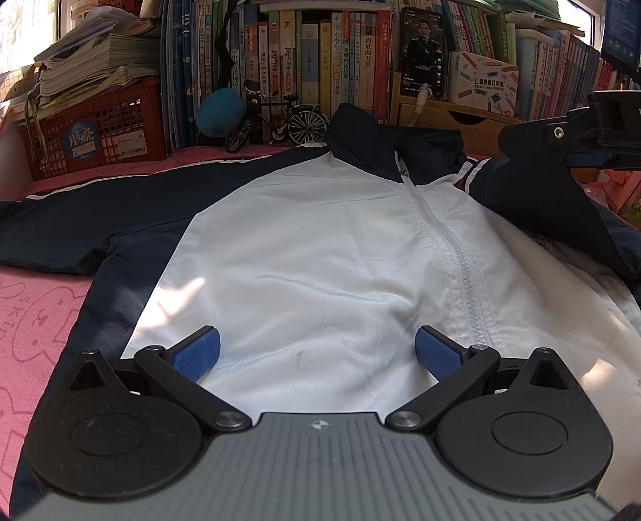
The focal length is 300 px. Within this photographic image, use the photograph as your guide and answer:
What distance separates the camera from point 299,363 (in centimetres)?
12.1

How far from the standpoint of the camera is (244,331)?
139 mm

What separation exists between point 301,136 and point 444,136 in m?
0.205

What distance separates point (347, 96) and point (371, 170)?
0.187 meters

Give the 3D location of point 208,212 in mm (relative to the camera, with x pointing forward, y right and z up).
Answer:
(226, -89, 38)

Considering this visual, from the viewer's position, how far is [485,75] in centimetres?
34.9

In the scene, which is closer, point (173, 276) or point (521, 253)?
point (173, 276)

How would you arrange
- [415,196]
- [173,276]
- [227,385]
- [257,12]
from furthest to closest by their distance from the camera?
[257,12] > [415,196] > [173,276] > [227,385]

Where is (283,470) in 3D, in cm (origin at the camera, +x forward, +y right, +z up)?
(4.4, -0.7, -3.8)

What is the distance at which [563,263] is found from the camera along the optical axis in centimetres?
18.9

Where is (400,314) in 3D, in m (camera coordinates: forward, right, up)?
(0.145, 0.040, -0.027)

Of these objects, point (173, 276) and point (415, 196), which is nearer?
point (173, 276)

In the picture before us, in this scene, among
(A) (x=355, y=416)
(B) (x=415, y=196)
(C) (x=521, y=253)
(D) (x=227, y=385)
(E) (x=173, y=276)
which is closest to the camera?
(A) (x=355, y=416)

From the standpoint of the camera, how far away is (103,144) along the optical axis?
0.381m

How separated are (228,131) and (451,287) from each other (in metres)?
0.365

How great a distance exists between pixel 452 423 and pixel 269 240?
0.174 meters

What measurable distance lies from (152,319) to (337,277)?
0.358 ft

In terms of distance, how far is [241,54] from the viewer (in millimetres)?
360

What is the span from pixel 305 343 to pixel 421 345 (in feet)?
0.171

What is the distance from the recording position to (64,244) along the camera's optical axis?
198 millimetres

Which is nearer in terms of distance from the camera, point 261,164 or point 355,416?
point 355,416

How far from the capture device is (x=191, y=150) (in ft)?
1.348

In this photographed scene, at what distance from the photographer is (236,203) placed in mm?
240
